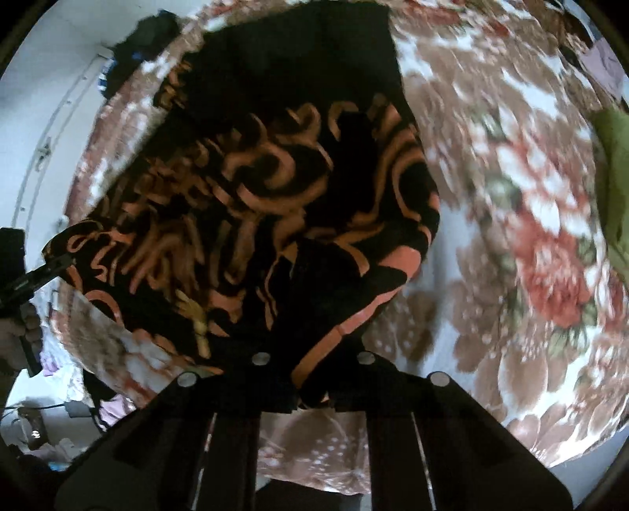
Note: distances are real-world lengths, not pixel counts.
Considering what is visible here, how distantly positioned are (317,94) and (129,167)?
0.395 m

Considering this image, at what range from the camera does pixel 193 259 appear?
25.3 cm

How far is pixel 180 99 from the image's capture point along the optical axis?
1.154ft

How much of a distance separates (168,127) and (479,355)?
0.580 metres

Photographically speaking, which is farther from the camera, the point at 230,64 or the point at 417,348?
the point at 230,64

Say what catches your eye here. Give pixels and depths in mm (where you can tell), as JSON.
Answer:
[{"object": "garment", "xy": [274, 188], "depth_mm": 229}, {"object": "bedspread", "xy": [512, 236], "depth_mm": 190}, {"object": "green cloth", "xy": [614, 176]}]

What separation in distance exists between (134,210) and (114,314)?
0.547 ft

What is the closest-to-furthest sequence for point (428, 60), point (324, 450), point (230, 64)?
point (324, 450) < point (428, 60) < point (230, 64)

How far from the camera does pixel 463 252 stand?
0.206 meters

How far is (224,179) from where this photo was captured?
0.854ft

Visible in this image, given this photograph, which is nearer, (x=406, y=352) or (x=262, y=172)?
(x=406, y=352)

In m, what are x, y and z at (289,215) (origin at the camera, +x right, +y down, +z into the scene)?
(-0.022, -0.036, 0.224)

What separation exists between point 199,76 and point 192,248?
0.359 meters

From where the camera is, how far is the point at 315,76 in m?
0.253

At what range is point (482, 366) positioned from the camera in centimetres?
17.7

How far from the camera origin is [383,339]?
20.9 centimetres

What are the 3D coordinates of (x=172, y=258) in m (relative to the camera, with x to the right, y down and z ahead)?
(-0.175, 0.006, 0.265)

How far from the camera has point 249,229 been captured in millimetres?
233
